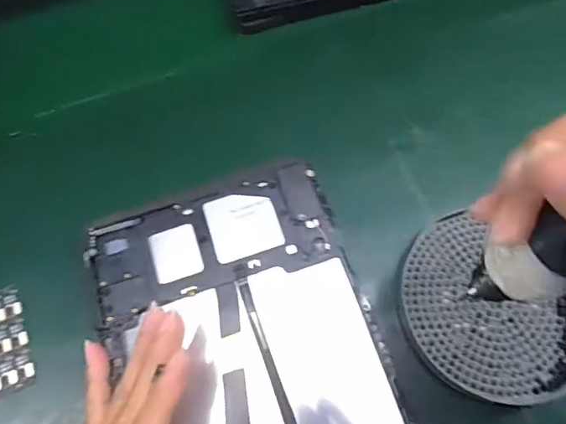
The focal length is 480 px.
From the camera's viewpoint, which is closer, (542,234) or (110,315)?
(542,234)

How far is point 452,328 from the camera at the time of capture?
29.8cm

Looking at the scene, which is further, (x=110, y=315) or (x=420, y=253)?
(x=420, y=253)

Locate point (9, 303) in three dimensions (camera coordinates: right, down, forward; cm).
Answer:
(-17.6, 5.8, 31.3)

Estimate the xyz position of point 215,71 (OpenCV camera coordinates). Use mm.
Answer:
(-55, -116, 383)

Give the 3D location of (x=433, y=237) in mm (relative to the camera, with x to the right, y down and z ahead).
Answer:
(97, 15, 315)

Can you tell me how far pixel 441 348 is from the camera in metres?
0.294

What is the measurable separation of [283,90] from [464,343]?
0.218 meters

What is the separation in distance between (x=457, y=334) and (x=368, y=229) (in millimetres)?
82

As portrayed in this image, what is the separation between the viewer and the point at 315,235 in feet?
0.973

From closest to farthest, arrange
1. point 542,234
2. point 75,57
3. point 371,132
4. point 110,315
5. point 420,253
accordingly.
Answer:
1. point 542,234
2. point 110,315
3. point 420,253
4. point 371,132
5. point 75,57

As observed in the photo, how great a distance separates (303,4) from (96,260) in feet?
0.810

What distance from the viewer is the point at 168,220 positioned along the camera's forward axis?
0.302 metres

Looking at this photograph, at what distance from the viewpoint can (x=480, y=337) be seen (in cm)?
29.6

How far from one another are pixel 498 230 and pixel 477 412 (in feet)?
0.541

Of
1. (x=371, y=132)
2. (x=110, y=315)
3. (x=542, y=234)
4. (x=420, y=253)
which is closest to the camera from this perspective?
(x=542, y=234)

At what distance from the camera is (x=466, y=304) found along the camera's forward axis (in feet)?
0.989

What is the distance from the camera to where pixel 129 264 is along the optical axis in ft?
0.960

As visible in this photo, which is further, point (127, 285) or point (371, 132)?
point (371, 132)

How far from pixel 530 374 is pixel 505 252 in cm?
12.9

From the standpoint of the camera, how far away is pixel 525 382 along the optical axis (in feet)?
0.943

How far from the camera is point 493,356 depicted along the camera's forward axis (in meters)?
0.292

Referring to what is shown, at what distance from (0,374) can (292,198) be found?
0.680 ft
